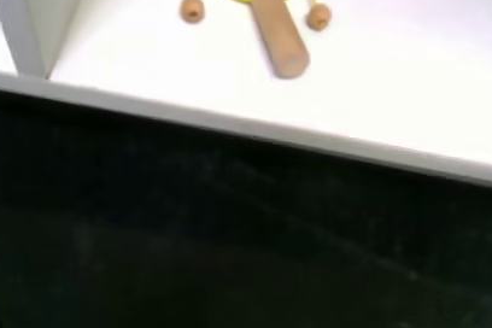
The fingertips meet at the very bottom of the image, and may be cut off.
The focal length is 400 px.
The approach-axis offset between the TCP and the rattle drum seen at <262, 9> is 145 millimeters.
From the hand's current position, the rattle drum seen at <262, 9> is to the right.
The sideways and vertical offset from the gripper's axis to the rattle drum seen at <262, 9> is 31 millimeters to the right and 67 millimeters up.
